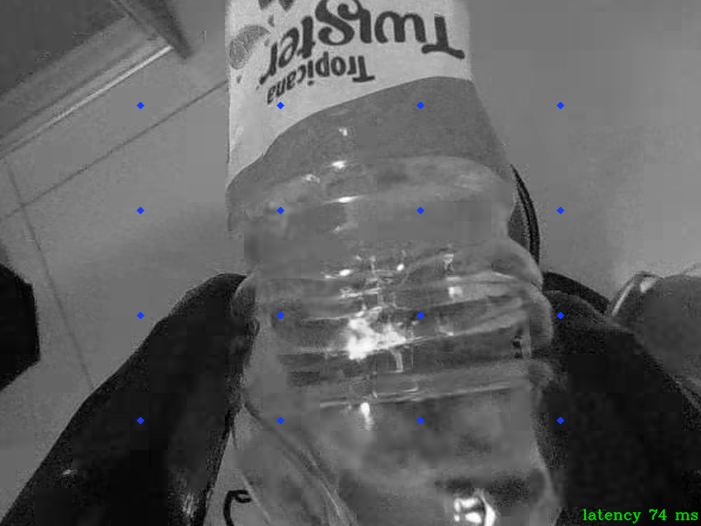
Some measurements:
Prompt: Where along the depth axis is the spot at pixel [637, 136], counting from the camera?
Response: Around 23.4 inches.

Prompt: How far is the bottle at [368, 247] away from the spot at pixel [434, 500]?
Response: Around 1.6 inches.

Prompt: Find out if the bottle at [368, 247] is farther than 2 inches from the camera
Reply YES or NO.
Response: YES.

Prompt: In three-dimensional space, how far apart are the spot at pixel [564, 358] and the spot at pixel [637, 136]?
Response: Around 24.9 inches.

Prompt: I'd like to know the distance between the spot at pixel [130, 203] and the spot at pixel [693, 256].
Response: Around 30.4 inches.

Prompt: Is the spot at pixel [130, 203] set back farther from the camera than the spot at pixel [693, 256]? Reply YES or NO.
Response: YES.

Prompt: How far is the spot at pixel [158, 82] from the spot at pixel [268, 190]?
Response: Around 30.6 inches.

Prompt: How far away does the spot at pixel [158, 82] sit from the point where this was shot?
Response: Around 29.6 inches.

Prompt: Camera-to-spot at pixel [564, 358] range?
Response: Around 3.0 inches.

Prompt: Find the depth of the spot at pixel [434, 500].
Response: Around 2.9 inches.

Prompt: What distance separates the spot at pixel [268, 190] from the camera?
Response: Around 3.2 inches.

